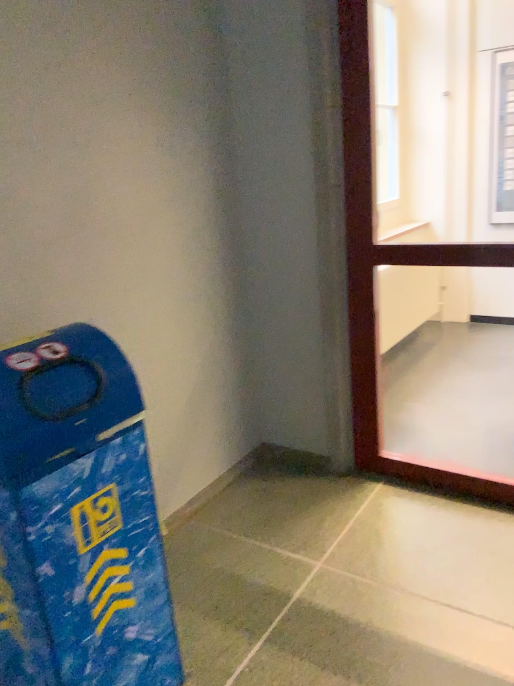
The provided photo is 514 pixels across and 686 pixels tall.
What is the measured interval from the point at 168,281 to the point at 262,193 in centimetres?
61

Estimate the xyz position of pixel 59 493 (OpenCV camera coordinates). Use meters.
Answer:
(-0.44, 0.35, 1.27)

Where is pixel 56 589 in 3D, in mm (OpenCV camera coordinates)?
(-453, 576, 1294)

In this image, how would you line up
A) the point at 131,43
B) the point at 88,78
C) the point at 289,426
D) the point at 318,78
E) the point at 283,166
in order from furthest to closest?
the point at 289,426
the point at 283,166
the point at 318,78
the point at 131,43
the point at 88,78

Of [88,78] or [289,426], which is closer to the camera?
[88,78]

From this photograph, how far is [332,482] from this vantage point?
2.71 meters

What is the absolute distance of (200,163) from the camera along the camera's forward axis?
246cm

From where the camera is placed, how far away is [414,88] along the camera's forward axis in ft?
15.1

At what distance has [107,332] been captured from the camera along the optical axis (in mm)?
2084

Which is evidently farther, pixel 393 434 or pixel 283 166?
pixel 393 434

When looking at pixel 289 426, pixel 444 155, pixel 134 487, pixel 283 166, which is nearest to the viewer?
pixel 134 487

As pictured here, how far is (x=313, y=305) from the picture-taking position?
2604 millimetres

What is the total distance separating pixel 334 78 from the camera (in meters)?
2.25

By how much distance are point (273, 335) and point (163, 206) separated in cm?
83

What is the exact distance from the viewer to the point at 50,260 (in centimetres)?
185

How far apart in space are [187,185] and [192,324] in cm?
59

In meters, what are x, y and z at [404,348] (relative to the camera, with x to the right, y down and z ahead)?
(1.16, 0.10, 4.45)

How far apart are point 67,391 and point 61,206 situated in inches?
31.9

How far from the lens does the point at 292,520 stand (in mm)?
2439

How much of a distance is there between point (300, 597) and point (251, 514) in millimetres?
553

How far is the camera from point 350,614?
1.90 m

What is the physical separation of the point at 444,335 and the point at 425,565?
304 centimetres

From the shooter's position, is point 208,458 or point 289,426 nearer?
point 208,458
